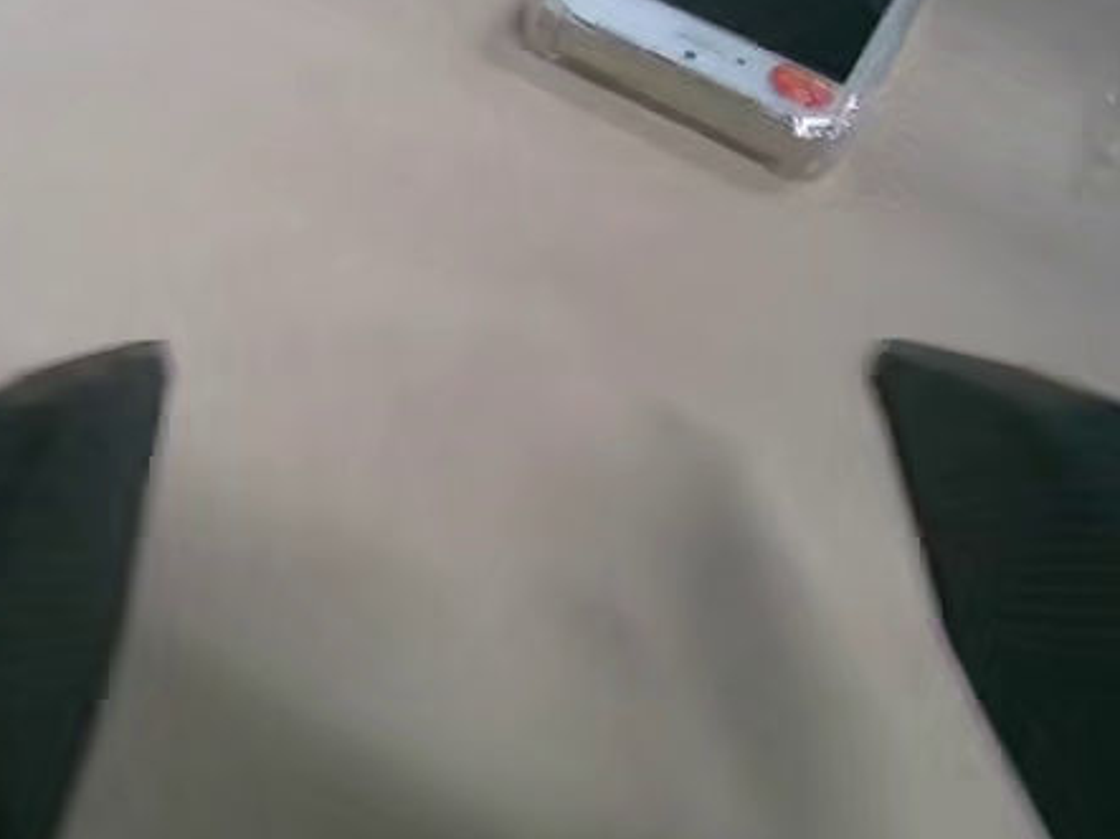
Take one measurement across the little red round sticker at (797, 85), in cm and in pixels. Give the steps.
Real size ~ 1.1 cm
Edges: (771, 72), (832, 103)
Size in pixels = sqrt((832 - 771)**2 + (103 - 72)**2) = 68 px
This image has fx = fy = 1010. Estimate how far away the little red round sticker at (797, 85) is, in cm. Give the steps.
Depth = focal length * real size / size in pixels = 1010 * 1.1 / 68 = 16.3 cm
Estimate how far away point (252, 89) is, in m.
0.151
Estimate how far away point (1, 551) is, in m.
0.063
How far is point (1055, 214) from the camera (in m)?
0.163
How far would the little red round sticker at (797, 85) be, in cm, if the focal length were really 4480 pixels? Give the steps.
Depth = focal length * real size / size in pixels = 4480 * 1.1 / 68 = 72.5 cm
